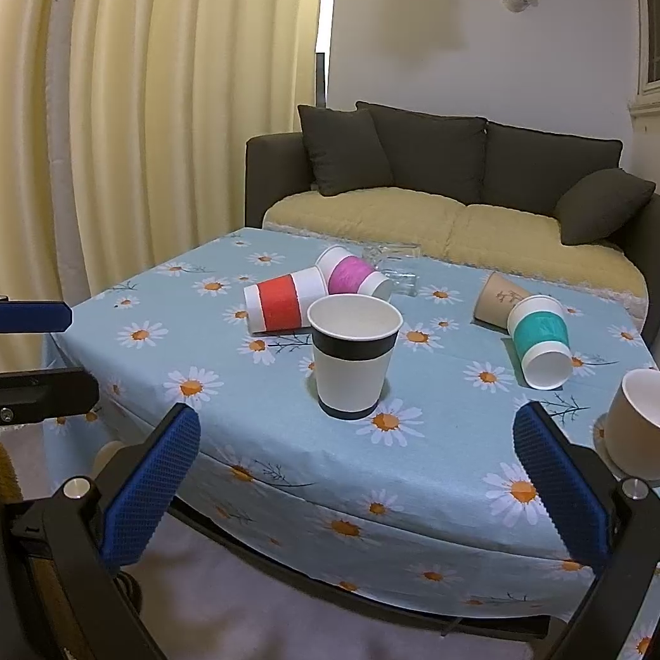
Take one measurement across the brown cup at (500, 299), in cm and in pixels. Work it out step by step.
Physical span ≈ 6.1 cm
Edges: (486, 322), (512, 282)
Span in pixels = √((512 − 486)² + (322 − 282)²) = 48 px
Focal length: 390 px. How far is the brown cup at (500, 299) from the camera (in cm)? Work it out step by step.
Distance from the camera = focal length × physical span ÷ span in pixels = 390 × 6.1 ÷ 48 = 49.6 cm
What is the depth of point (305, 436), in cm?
30.7
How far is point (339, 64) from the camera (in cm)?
157.5
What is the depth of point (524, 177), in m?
1.299
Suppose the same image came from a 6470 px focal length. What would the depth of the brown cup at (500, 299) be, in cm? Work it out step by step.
Distance from the camera = focal length × physical span ÷ span in pixels = 6470 × 6.1 ÷ 48 = 822.2 cm
